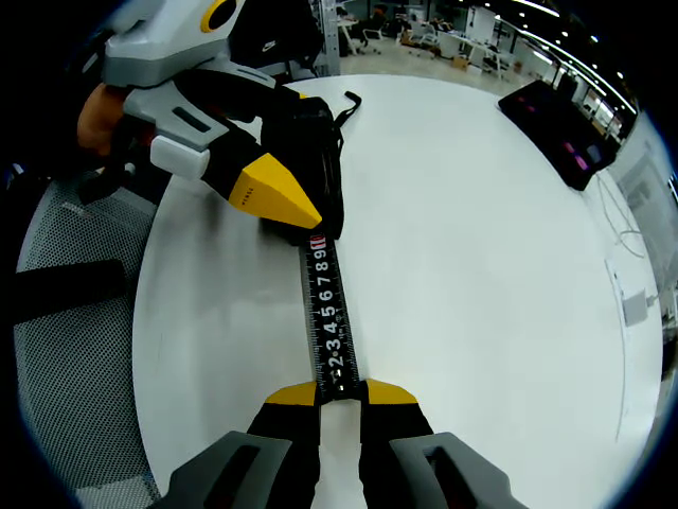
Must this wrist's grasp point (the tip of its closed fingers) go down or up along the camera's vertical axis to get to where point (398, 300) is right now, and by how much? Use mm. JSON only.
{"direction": "up", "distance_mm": 43}

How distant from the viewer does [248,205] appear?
0.109 m

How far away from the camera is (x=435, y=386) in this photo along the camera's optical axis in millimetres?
120

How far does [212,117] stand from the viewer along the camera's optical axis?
0.091 metres

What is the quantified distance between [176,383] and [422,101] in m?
0.445

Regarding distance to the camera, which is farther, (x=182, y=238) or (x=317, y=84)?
(x=317, y=84)

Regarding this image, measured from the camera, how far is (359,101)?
9.45 inches

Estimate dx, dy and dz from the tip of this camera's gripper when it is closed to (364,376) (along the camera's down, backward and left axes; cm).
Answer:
(0.3, -0.1, -1.1)

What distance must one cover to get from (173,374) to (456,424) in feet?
0.691

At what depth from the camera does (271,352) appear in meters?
0.135

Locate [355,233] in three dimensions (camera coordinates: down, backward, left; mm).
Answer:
(-28, -164, -11)

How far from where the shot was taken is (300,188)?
0.114 m

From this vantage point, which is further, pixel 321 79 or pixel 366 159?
pixel 321 79

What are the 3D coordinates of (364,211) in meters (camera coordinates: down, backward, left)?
(-0.047, -0.172, -0.019)

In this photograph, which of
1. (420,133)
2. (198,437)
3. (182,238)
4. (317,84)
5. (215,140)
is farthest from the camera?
(317,84)

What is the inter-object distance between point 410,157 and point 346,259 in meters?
0.129

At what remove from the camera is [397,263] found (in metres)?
0.153

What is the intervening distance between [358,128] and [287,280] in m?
0.188

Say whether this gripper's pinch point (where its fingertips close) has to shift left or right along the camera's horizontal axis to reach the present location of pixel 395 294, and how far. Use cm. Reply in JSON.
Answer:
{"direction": "right", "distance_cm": 3.2}

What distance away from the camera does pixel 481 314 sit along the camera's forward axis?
0.136m

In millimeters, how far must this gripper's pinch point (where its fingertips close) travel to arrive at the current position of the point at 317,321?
39

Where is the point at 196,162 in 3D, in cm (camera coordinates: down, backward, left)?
(-5.5, -8.7, 7.3)

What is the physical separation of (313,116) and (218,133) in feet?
0.170

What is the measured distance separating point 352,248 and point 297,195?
6.1cm

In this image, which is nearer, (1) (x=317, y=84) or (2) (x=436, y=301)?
(2) (x=436, y=301)

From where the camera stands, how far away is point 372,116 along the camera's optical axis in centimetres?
22.9

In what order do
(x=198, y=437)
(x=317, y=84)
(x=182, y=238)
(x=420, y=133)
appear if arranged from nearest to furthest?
(x=198, y=437), (x=182, y=238), (x=420, y=133), (x=317, y=84)
